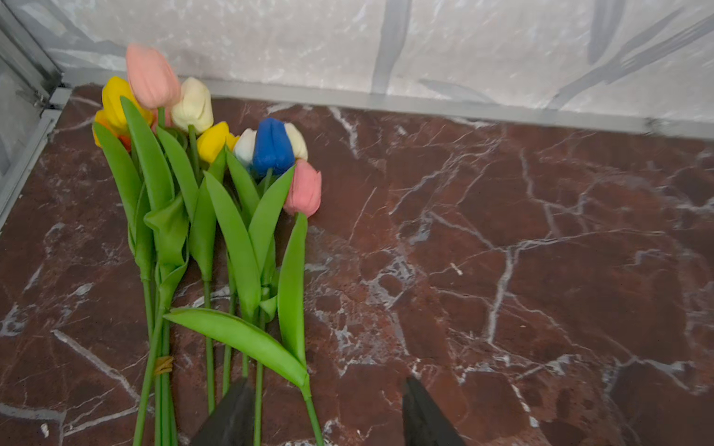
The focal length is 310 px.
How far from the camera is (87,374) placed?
0.698 ft

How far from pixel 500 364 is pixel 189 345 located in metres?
0.238

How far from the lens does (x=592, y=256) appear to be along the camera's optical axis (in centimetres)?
30.5

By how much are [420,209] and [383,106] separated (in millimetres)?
131

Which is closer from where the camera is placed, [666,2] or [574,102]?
[666,2]

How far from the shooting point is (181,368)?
223mm

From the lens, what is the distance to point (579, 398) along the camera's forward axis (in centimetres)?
25.6

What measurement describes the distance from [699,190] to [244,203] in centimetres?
44.0

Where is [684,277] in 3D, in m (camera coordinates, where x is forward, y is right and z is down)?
(0.308, 0.284, 0.045)

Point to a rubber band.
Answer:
(164, 364)

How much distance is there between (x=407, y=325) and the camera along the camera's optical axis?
0.259 metres

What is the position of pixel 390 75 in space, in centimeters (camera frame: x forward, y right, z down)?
(35.5, 3.5, -15.4)

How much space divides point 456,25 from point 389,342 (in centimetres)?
27.7

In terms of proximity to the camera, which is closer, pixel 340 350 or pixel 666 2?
pixel 340 350

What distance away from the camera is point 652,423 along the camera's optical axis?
10.10 inches

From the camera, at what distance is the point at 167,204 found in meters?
0.232

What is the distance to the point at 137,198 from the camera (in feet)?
0.757

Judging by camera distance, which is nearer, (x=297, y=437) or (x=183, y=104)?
(x=297, y=437)
